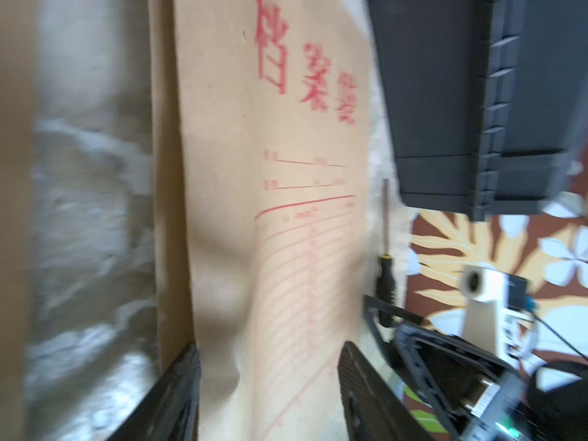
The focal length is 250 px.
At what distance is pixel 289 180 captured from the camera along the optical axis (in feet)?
0.520

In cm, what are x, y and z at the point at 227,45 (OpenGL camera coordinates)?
(-2.8, 6.8, -10.0)

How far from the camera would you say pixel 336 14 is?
0.640ft

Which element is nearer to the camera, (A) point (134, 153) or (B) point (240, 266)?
(A) point (134, 153)

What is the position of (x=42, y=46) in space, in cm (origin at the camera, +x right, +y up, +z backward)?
(-7.1, 4.6, -6.3)

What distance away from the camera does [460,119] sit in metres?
0.285

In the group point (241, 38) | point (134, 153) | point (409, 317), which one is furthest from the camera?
point (409, 317)

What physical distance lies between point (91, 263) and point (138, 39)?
0.247ft

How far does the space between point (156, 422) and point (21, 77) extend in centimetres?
9.1

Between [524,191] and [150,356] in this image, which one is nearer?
[150,356]

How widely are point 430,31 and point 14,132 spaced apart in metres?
0.302

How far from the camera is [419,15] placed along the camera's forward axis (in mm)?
231

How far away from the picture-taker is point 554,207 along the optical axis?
47.9 cm

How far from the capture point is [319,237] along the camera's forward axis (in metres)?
0.199

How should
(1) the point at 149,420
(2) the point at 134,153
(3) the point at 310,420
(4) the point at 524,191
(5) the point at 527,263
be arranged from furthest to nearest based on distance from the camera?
(5) the point at 527,263, (4) the point at 524,191, (3) the point at 310,420, (2) the point at 134,153, (1) the point at 149,420

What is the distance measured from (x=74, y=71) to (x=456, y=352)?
0.279 metres

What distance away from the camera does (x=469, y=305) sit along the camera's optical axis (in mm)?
272

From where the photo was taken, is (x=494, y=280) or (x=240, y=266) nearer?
(x=240, y=266)

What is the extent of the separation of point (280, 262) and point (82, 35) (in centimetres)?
13.1

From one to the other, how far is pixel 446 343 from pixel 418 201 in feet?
0.816

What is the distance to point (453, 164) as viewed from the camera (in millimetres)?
333

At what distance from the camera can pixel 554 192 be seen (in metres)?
0.320

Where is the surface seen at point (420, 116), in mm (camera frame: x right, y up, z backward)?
(149, 116, -305)
